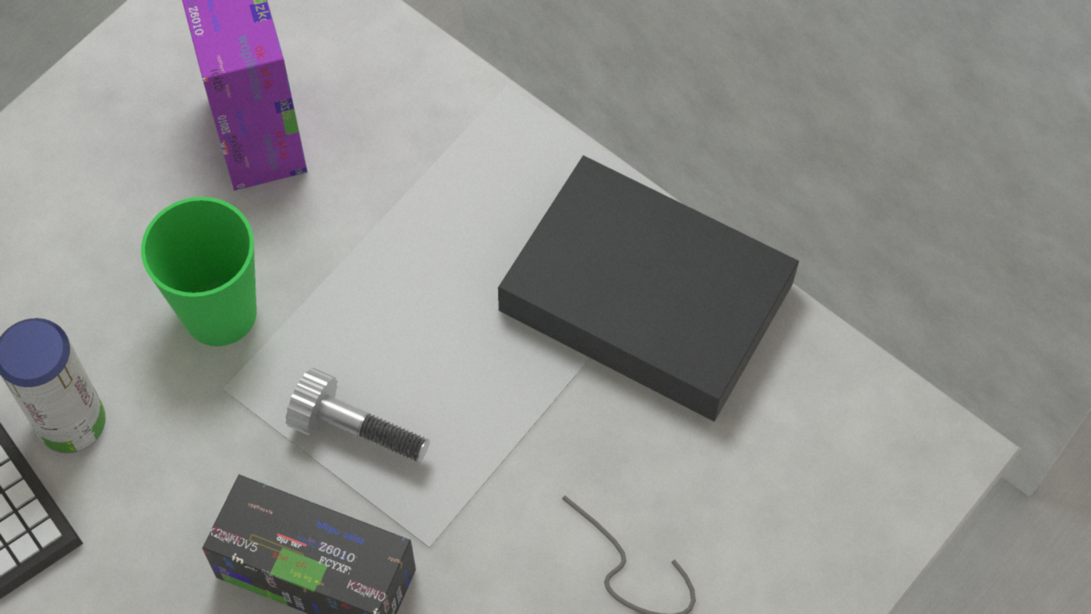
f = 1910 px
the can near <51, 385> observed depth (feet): 4.4
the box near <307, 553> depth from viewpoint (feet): 4.4
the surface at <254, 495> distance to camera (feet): 4.5
